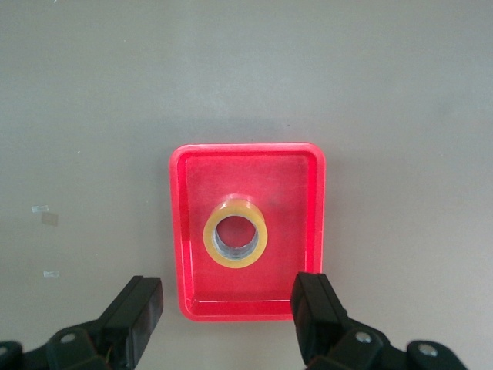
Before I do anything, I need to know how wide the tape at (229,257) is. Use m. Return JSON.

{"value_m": 0.108}

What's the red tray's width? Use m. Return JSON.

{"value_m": 0.263}

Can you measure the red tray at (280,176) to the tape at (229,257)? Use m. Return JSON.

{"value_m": 0.169}

